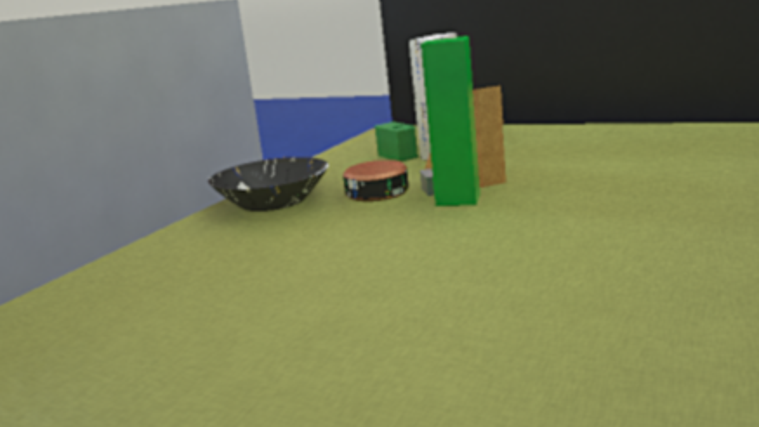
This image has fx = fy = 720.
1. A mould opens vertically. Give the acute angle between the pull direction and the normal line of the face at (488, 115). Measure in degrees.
90 degrees
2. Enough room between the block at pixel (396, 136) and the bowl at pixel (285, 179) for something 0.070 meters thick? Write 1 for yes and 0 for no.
1
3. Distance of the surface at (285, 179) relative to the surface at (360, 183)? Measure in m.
0.151 meters
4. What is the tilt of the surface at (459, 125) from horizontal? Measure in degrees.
90 degrees
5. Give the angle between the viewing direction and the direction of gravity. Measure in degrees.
72 degrees
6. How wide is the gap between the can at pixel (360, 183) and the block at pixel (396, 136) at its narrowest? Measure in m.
0.118 meters
